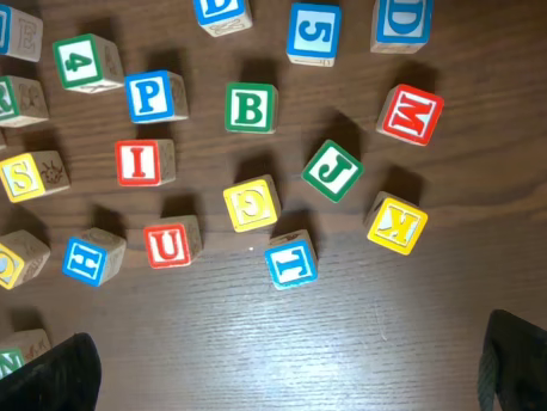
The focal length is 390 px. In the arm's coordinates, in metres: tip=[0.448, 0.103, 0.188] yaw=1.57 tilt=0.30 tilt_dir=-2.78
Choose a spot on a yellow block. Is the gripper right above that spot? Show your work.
Yellow block: pixel (399, 221)
Spot straight below the gripper: (308, 221)
Gap right in the image ≈ 0.060 m
Gap up in the image ≈ 0.006 m
Image right, in the arm's axes = (cos(yaw), sin(yaw)) = (cos(1.57), sin(1.57)) = (0.001, 1.000)
Image up, in the arm's axes = (-sin(yaw), cos(yaw)) = (-1.000, 0.001)
Move = gap right * image right + gap up * image up = 0.060 * (0.001, 1.000) + 0.006 * (-1.000, 0.001) = (-0.006, 0.060) m
Target = tip + move = (0.448, 0.103) + (-0.006, 0.060) = (0.442, 0.163) m
Length of the move = sqrt((-0.006)^2 + 0.060^2) = 0.060 m
Lined up (within 0.02 m)? 0.060 >= 0.02, so no
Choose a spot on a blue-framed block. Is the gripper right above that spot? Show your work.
Blue-framed block: pixel (314, 30)
Spot straight below the gripper: (308, 221)
Gap right in the image ≈ 0.004 m
Gap up in the image ≈ 0.123 m
Image right, in the arm's axes = (cos(yaw), sin(yaw)) = (cos(1.57), sin(1.57)) = (0.001, 1.000)
Image up, in the arm's axes = (-sin(yaw), cos(yaw)) = (-1.000, 0.001)
Move = gap right * image right + gap up * image up = 0.004 * (0.001, 1.000) + 0.123 * (-1.000, 0.001) = (-0.123, 0.004) m
Target = tip + move = (0.448, 0.103) + (-0.123, 0.004) = (0.325, 0.107) m
Length of the move = sqrt((-0.123)^2 + 0.004^2) = 0.123 m
Lined up (within 0.02 m)? 0.123 >= 0.02, so no
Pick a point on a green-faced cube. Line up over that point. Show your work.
Green-faced cube: pixel (333, 171)
Spot straight below the gripper: (308, 221)
Gap right in the image ≈ 0.017 m
Gap up in the image ≈ 0.038 m
Image right, in the arm's axes = (cos(yaw), sin(yaw)) = (cos(1.57), sin(1.57)) = (0.001, 1.000)
Image up, in the arm's axes = (-sin(yaw), cos(yaw)) = (-1.000, 0.001)
Move = gap right * image right + gap up * image up = 0.017 * (0.001, 1.000) + 0.038 * (-1.000, 0.001) = (-0.038, 0.017) m
Target = tip + move = (0.448, 0.103) + (-0.038, 0.017) = (0.410, 0.120) m
Length of the move = sqrt((-0.038)^2 + 0.017^2) = 0.042 m
Lined up to begin with (within 0.02 m)? 0.042 >= 0.02, so no
